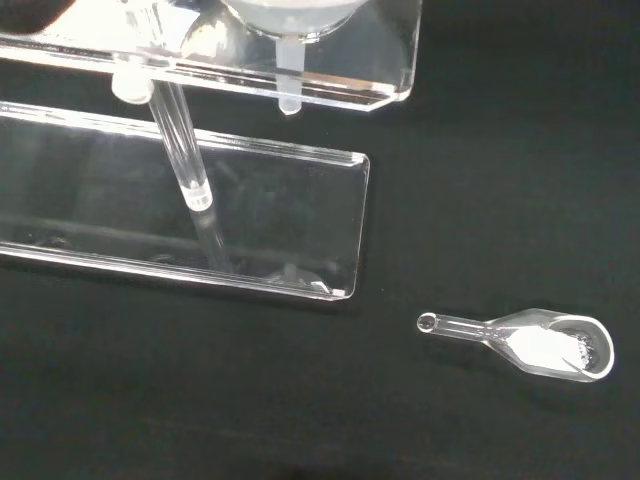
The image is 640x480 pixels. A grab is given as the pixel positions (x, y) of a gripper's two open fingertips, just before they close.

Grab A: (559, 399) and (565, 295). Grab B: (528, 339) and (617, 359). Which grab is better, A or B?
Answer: A

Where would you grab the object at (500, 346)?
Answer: [[539, 293], [564, 397]]

